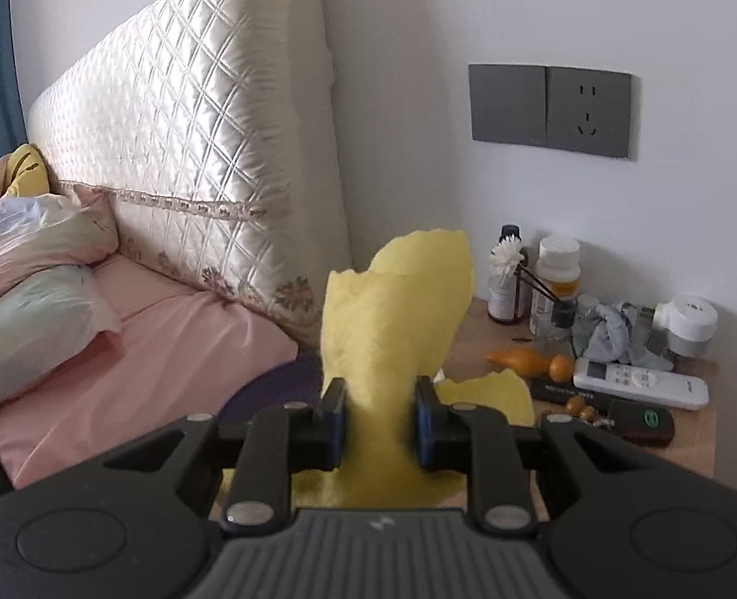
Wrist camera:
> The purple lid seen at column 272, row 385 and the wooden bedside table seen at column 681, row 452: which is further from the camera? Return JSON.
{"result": "wooden bedside table"}
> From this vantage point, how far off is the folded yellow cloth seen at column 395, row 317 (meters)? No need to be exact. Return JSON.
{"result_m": 0.14}
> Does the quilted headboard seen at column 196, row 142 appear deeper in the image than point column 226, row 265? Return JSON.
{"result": false}
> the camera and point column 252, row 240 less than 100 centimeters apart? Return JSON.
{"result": true}
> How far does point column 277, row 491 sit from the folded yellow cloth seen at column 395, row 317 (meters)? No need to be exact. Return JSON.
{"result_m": 0.08}
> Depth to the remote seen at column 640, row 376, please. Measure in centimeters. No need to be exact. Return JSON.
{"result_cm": 35}
